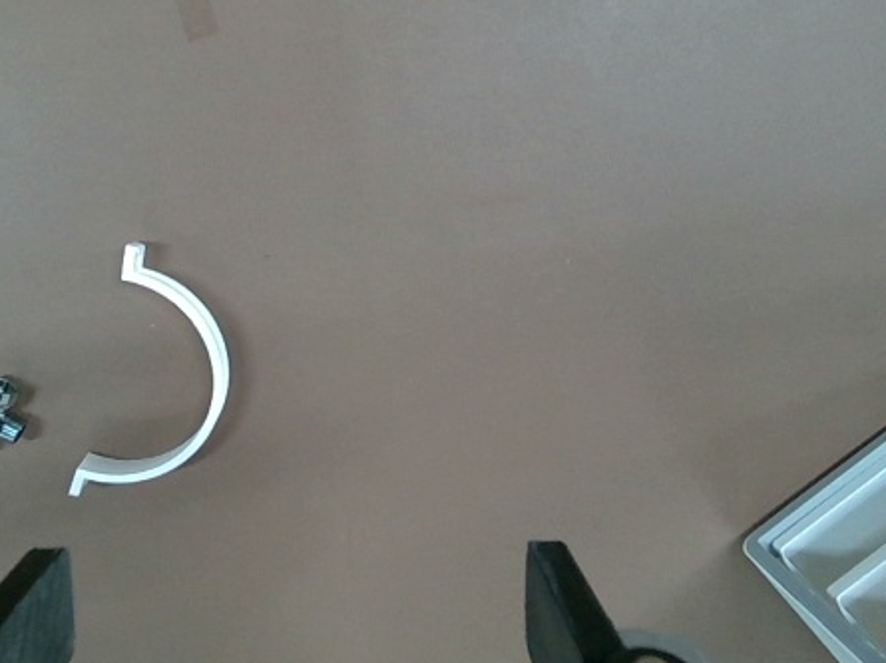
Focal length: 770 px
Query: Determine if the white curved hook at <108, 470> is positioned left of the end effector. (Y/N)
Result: Y
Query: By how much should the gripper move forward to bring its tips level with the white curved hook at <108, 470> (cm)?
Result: I'd say 39.8 cm.
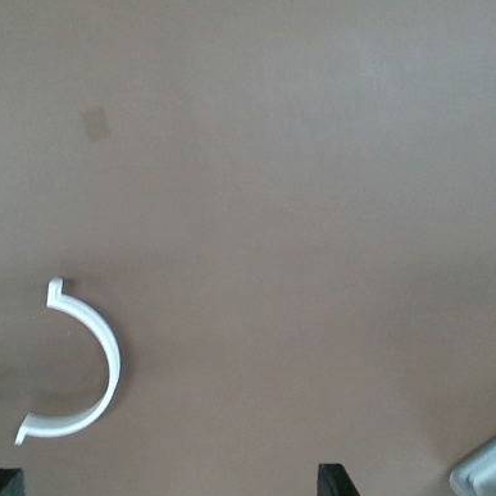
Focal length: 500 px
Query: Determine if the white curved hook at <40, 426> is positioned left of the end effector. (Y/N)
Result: Y
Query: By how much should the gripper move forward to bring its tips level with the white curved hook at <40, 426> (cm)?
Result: I'd say 38.7 cm.
